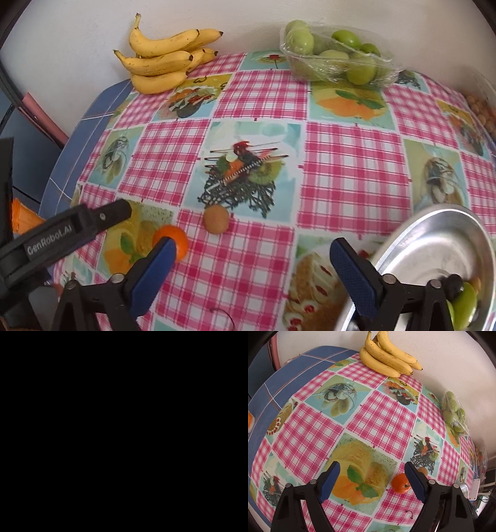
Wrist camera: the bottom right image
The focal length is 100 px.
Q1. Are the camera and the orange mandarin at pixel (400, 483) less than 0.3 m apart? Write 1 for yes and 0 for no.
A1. 1

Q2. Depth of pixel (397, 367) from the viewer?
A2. It's 0.216 m away.

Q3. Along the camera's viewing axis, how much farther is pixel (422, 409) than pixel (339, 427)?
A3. 0.075 m more distance.

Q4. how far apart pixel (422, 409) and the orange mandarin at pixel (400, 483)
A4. About 0.217 m, straight-line.

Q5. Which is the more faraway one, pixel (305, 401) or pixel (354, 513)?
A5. Looks like pixel (305, 401).

